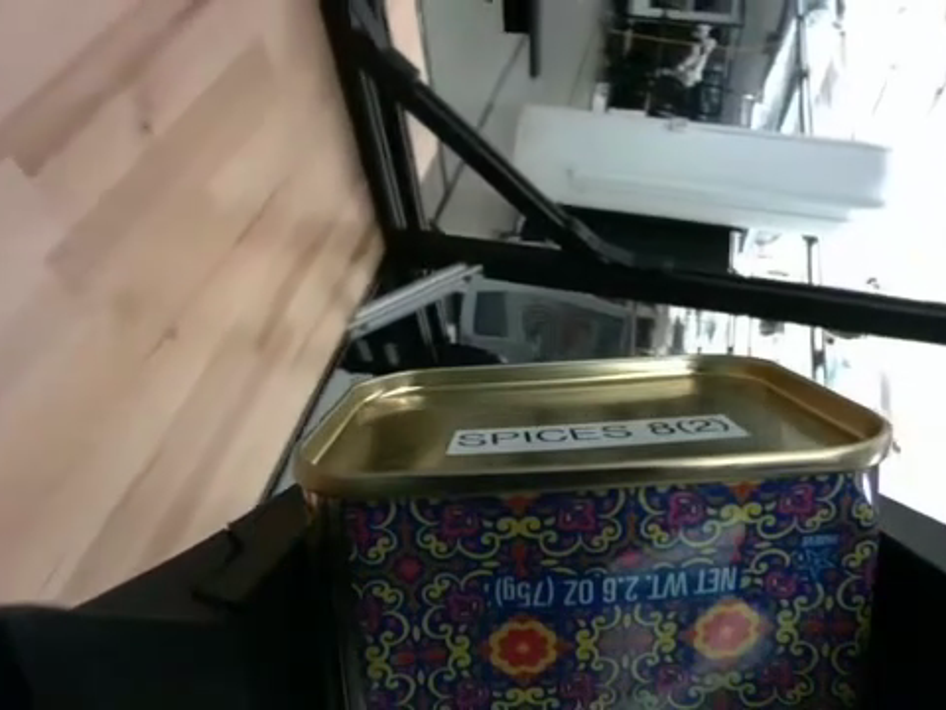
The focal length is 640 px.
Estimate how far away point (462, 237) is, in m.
0.665
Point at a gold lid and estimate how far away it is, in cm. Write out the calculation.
Pixel: (702, 417)
Edge pixels: (310, 438), (871, 410)
Apparent size = √((871 − 310)² + (438 − 410)²) = 562 px
True size ≈ 6.8 cm
Depth = focal length × true size / apparent size = 640 × 6.8 / 562 = 7.7 cm
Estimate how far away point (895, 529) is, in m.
0.074
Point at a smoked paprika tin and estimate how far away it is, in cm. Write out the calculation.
Pixel: (598, 519)
Edge pixels: (318, 534), (876, 531)
Apparent size = √((876 − 318)² + (534 − 531)²) = 558 px
True size ≈ 6.2 cm
Depth = focal length × true size / apparent size = 640 × 6.2 / 558 = 7.1 cm
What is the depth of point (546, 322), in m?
2.374
